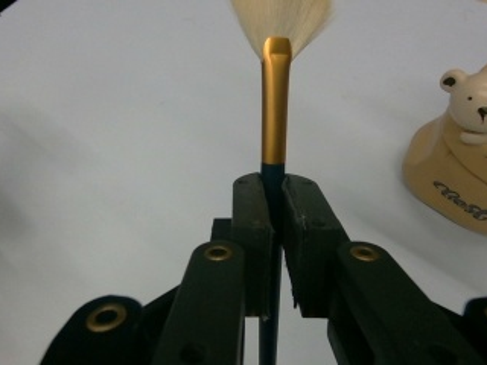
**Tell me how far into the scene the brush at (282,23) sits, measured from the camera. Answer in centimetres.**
8.0 centimetres

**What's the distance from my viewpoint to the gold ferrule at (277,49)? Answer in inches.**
3.1 inches

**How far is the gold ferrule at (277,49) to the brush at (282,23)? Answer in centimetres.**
0.6 centimetres

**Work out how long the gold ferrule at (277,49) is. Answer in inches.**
1.2 inches

